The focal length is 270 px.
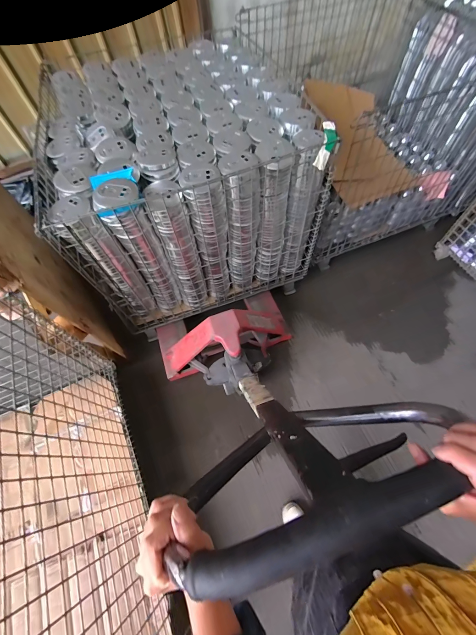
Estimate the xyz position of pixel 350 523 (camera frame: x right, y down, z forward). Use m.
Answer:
(0.094, 0.172, 0.225)

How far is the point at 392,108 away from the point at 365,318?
1.495 metres

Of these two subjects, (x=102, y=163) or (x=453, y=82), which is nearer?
(x=102, y=163)

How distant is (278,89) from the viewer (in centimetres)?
113.7

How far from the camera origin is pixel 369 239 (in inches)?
64.48

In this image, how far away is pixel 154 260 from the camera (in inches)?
43.56

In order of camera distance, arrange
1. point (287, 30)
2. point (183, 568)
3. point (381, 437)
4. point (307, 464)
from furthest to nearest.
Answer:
point (287, 30), point (381, 437), point (307, 464), point (183, 568)

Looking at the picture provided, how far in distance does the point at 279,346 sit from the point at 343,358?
1.209ft

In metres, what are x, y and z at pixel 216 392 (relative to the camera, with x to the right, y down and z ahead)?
(-0.103, 0.365, 1.301)

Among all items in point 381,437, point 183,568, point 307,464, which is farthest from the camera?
point 381,437

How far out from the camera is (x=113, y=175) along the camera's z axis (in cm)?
88.7

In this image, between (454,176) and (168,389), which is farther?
(454,176)

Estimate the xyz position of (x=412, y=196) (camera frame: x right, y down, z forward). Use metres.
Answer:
(0.996, -0.692, 1.540)

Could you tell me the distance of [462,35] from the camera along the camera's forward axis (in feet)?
4.298

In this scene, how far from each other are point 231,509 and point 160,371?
677 millimetres

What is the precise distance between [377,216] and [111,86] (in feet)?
4.849

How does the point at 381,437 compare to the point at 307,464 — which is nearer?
the point at 307,464

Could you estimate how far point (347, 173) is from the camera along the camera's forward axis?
1.192 m

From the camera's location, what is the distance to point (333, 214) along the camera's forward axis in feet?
4.552

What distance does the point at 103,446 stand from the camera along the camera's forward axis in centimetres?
94.4

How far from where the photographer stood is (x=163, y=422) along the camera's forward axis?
124.1cm

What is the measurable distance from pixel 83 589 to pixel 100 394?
1.972 ft

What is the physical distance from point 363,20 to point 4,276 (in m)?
2.429
